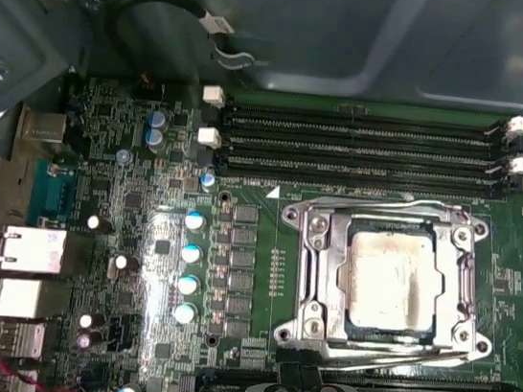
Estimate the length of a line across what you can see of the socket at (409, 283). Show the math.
True size ~ 8.4 cm
Opposite edges: (298, 283), (474, 283)
Size in the image = 474 - 298 = 176 px
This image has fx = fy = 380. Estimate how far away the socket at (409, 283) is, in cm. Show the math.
Distance = focal length * true size / size in the image = 380 * 8.4 / 176 = 18.1 cm
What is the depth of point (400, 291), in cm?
17.4
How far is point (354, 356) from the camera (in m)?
0.17
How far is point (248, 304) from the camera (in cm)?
17.0
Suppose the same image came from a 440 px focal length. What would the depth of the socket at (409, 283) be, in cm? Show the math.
Distance = focal length * true size / size in the image = 440 * 8.4 / 176 = 21.0 cm
